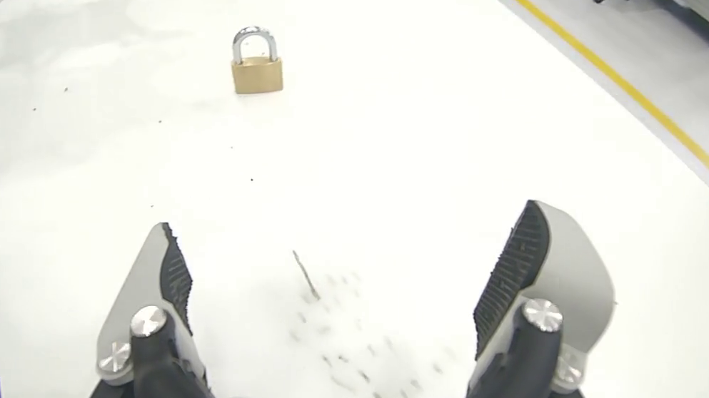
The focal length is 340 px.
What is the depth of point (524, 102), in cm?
34.7
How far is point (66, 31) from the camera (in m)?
0.365
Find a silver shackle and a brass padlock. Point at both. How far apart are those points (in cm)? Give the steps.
Silver shackle: pixel (244, 33), depth ≈ 28.7 cm
Brass padlock: pixel (253, 72), depth ≈ 31.1 cm
Offset across the image ≈ 2.5 cm
Depth offset = 31.1 − 28.7 = 2.4 cm
Distance = √(offset across the image² + depth offset²) = √(2.5² + 2.4²) = 3.5 cm
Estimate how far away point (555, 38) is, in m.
1.772
